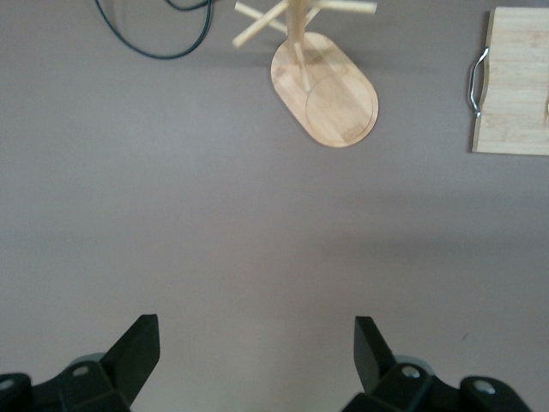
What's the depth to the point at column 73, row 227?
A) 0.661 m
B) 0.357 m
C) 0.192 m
A)
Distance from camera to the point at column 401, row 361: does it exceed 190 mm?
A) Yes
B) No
B)
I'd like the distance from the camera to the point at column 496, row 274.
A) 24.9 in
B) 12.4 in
A)
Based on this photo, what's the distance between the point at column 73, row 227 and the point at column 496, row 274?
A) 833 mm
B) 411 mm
A)
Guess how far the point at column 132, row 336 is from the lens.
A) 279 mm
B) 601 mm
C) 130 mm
C)
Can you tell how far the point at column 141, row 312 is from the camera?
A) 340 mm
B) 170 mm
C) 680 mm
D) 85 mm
C)
